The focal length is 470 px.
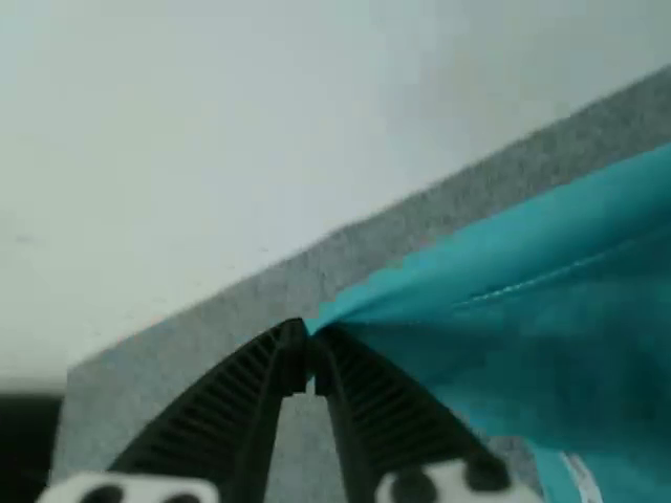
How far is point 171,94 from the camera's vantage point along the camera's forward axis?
33.5 centimetres

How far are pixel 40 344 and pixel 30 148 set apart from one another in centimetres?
29.5

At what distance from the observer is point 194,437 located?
0.087m

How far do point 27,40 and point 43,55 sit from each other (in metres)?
0.012

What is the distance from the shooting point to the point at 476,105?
1.294ft

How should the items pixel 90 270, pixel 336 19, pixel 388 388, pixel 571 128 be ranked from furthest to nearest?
pixel 90 270 > pixel 571 128 > pixel 336 19 > pixel 388 388

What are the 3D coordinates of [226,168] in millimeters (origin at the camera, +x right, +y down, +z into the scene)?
(-90, -71, 399)

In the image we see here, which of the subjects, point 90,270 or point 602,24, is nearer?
point 602,24

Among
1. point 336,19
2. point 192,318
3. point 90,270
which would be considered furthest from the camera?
point 192,318

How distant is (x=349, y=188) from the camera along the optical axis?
1.440ft

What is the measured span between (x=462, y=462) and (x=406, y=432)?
0.48 inches

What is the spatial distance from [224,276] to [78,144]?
0.657 feet

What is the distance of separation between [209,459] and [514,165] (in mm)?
389

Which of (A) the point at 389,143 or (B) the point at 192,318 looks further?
(B) the point at 192,318

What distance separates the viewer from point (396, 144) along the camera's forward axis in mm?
411

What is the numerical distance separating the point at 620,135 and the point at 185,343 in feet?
1.456

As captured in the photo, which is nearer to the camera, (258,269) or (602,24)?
(602,24)

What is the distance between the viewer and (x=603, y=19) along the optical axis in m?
0.358

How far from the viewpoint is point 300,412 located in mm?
388

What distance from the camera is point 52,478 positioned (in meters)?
0.495

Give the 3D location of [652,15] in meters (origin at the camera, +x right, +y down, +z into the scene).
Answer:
(0.244, -0.182, 0.359)

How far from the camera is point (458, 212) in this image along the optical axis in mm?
412

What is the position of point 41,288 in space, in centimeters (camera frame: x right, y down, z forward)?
(-28.8, 3.6, 46.9)
